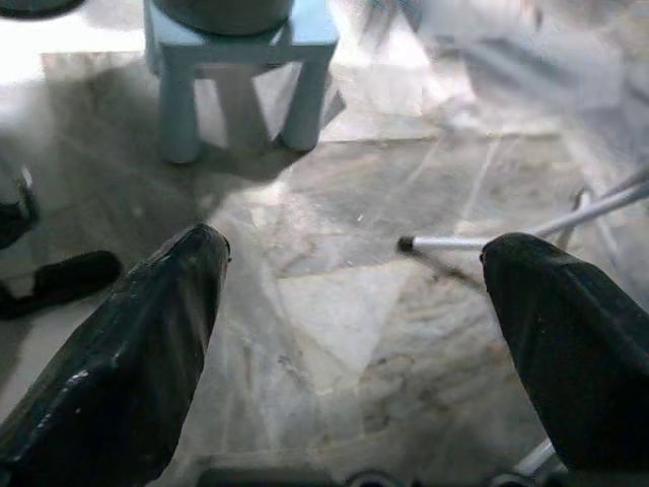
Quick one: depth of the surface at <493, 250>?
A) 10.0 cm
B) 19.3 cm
A)
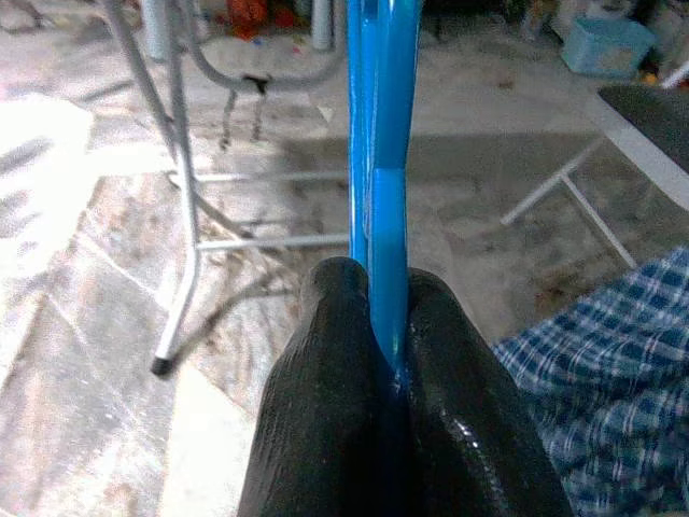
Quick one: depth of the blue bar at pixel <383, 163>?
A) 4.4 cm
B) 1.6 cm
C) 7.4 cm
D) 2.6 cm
C)
